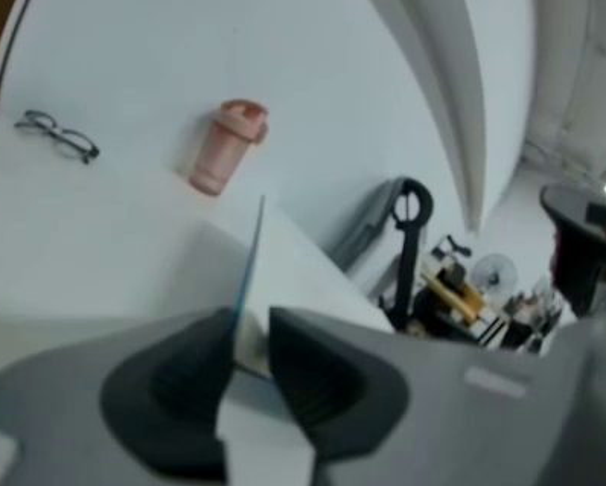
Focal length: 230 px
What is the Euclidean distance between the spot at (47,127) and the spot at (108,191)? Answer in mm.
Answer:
156 millimetres
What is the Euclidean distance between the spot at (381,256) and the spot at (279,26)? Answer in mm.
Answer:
1229 millimetres
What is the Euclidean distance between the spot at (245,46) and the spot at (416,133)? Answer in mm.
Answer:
731 millimetres
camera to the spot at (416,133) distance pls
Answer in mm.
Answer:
797 millimetres
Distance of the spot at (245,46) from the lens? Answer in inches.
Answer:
11.8 inches
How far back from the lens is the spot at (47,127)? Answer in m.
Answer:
0.168 metres
